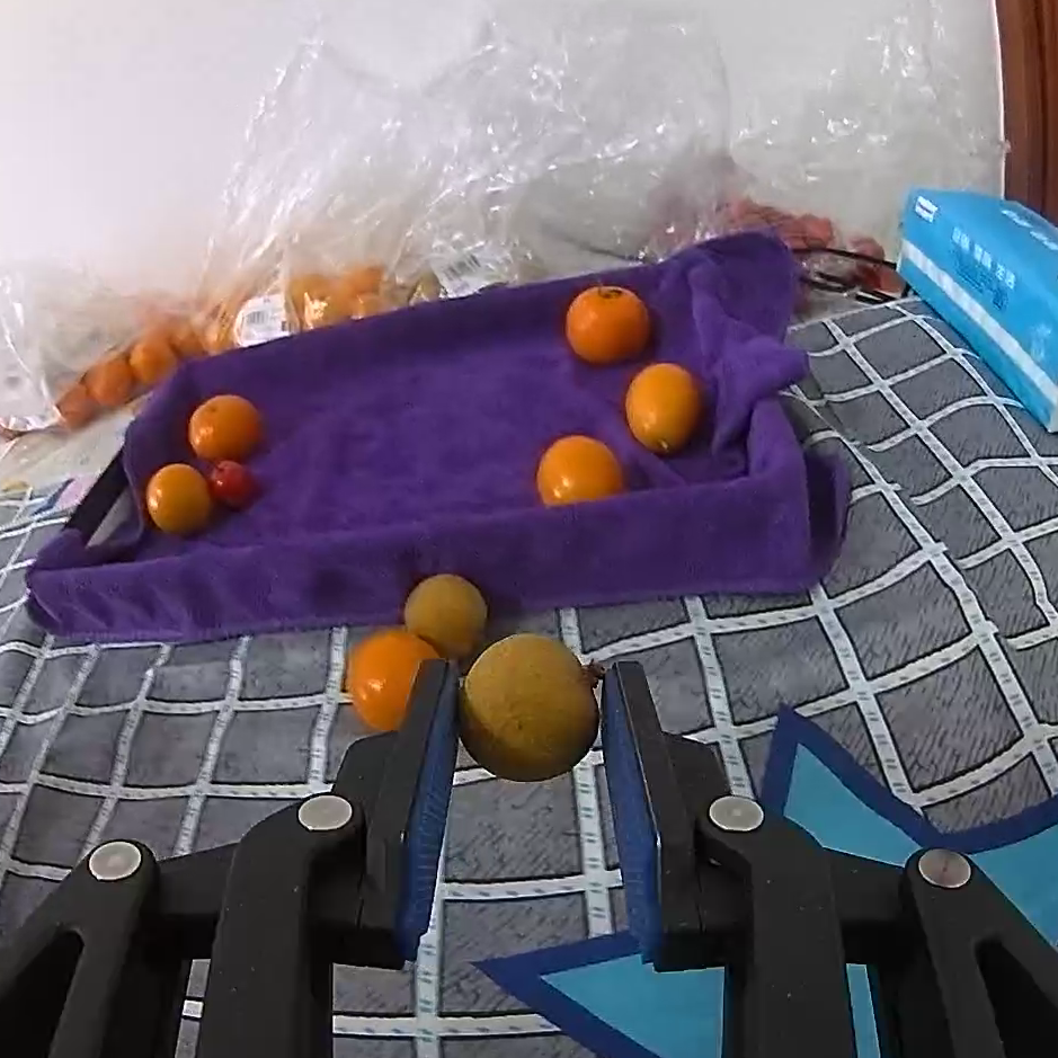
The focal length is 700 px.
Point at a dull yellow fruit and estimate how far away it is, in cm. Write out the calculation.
Position in the image: (526, 692)
Edges: (529, 634), (529, 781)
Size in pixels = 781 - 634 = 147 px
Actual size ≈ 2.5 cm
Depth = focal length * actual size / size in pixels = 700 * 2.5 / 147 = 11.9 cm
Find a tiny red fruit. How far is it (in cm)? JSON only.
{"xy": [232, 483], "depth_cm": 31.6}
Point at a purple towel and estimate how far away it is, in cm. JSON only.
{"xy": [407, 427], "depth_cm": 34.9}
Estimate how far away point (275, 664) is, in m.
0.244
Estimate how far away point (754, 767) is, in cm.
17.5
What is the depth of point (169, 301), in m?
0.534
